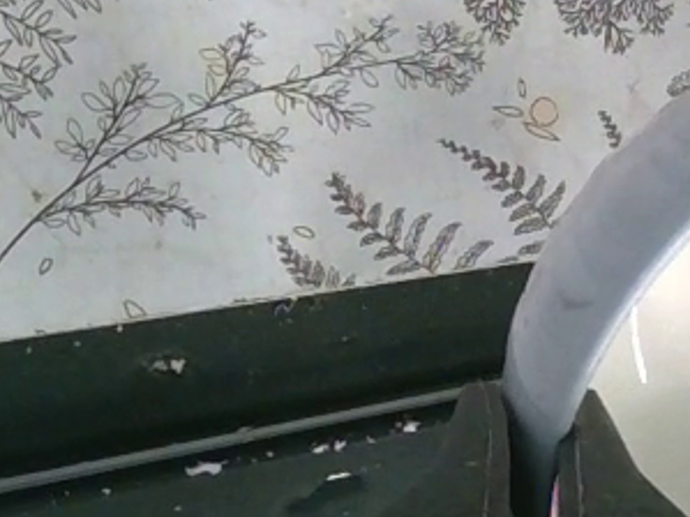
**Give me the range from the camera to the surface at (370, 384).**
25.9 centimeters

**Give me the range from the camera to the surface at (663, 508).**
9.0 centimeters

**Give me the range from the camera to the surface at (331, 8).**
24.3 centimeters

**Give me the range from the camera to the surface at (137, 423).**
25.4 centimeters

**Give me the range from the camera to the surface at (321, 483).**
25.8 centimeters

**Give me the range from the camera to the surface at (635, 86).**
25.4 centimeters

